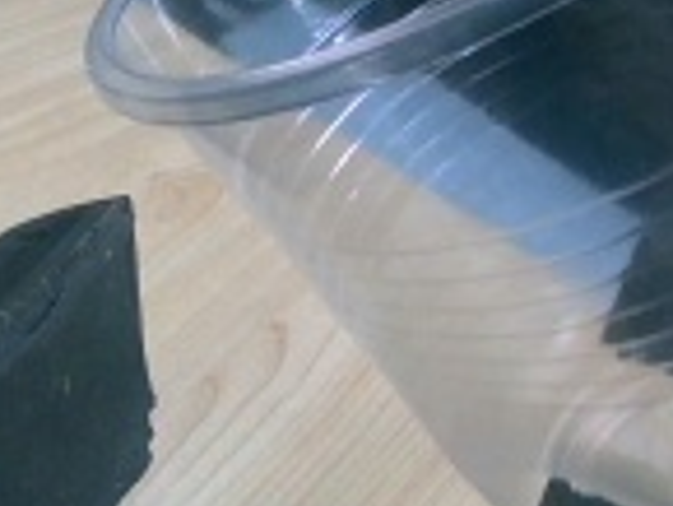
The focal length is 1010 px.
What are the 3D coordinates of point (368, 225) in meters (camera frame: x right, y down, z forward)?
(0.002, -0.002, 0.066)

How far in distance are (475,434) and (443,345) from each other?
1.4 cm

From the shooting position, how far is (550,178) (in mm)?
64

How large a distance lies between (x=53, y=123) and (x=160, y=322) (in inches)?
4.17

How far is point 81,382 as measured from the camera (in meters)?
0.102

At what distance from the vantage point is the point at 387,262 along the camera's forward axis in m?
0.068

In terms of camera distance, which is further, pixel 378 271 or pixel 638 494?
pixel 638 494

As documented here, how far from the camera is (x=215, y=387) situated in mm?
318

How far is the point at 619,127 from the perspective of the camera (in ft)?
0.203

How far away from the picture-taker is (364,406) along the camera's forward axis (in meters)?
0.327

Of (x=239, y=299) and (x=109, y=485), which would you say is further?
(x=239, y=299)

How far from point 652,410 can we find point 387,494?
9.13 inches

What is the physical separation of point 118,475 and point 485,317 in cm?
5.5

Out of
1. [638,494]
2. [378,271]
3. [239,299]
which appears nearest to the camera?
[378,271]

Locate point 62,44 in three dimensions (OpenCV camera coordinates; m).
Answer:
(-0.113, -0.087, 0.428)

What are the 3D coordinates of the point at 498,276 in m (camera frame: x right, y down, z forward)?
(0.011, 0.002, 0.069)

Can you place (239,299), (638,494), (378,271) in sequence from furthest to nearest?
(239,299) > (638,494) > (378,271)

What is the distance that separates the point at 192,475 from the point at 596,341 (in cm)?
23.3

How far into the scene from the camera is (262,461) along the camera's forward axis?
0.992 ft

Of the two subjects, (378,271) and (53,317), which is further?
(53,317)

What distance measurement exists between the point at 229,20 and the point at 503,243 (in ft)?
0.129

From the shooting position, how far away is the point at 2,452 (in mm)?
86

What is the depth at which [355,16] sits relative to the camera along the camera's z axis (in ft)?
0.329
